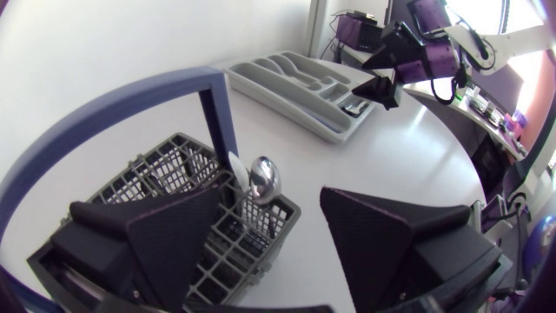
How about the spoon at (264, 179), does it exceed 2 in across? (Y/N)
N.
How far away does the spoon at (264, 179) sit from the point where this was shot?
~5.0 in.
